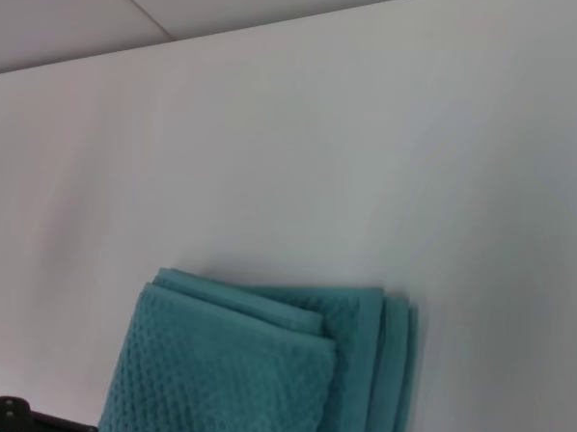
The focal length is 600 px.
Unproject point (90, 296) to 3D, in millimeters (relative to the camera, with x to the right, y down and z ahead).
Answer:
(-149, 61, 447)

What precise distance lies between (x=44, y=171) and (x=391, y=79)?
29.9 centimetres

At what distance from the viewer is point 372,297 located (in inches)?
13.52

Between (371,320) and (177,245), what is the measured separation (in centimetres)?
15.4

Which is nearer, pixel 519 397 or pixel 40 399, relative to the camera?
pixel 519 397

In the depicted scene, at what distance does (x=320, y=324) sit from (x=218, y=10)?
27.1cm

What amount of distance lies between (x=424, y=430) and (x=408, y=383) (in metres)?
0.025

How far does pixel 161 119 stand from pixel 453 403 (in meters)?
0.285

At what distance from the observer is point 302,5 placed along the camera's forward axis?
0.454 metres

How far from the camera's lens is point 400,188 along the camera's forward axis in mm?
355

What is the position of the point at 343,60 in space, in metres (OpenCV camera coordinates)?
(0.036, -0.103, 0.396)

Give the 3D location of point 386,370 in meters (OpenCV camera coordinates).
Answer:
(0.054, 0.086, 0.336)

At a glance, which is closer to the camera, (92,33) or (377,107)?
(377,107)

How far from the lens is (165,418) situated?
37.2 centimetres

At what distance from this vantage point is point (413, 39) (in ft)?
1.266

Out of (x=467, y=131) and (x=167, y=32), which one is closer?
(x=467, y=131)

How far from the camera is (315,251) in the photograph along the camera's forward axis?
364mm

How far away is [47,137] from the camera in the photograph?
511 millimetres

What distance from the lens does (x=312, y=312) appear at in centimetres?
35.7

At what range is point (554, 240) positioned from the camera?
0.320 metres

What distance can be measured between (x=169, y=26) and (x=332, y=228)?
261 millimetres
